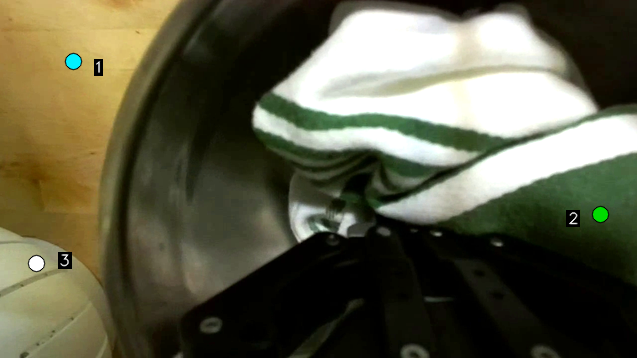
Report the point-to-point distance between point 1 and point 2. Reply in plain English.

Measured in 3D, the distance from point 1 to point 2 is 272 millimetres.

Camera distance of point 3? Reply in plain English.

Measured from the camera, point 3 is 196 millimetres away.

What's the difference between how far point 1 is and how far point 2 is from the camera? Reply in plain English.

The depth of point 1 exceeds that of point 2 by 126 millimetres.

